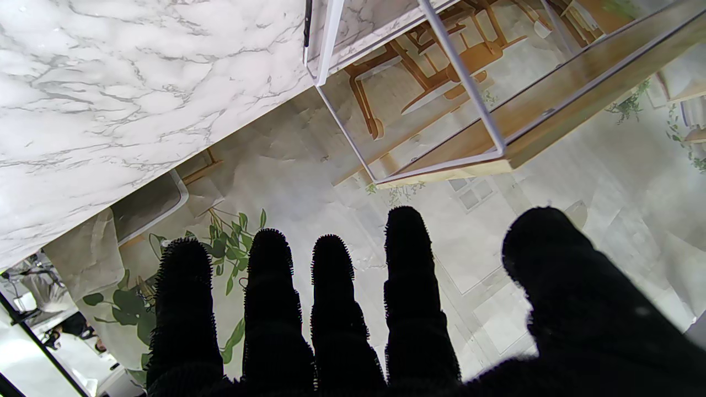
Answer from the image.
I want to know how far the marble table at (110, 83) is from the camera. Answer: 0.211 m.
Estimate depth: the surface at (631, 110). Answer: 0.833 m.
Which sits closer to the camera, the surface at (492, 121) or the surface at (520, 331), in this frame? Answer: The surface at (492, 121).
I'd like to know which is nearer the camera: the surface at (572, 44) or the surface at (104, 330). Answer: The surface at (104, 330).
